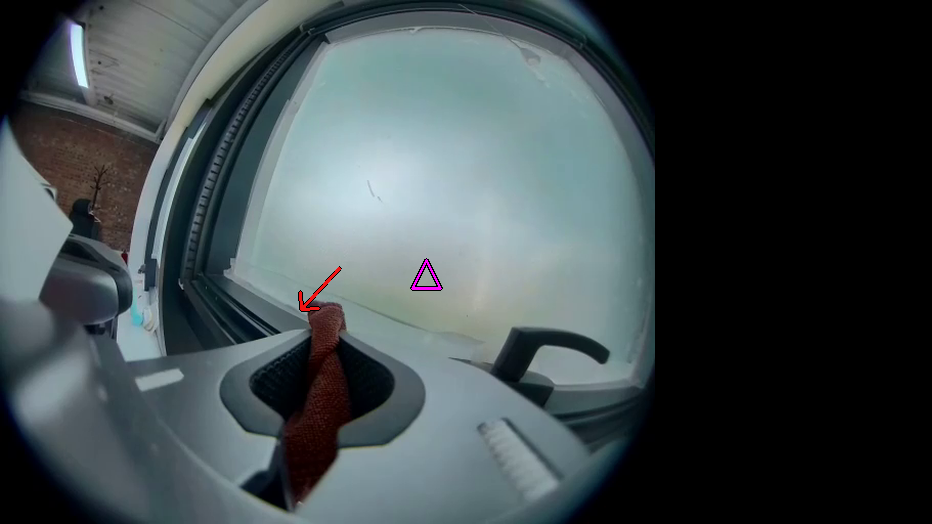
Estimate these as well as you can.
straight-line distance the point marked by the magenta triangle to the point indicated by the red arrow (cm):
14.5
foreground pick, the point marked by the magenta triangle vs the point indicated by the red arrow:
point marked by the magenta triangle
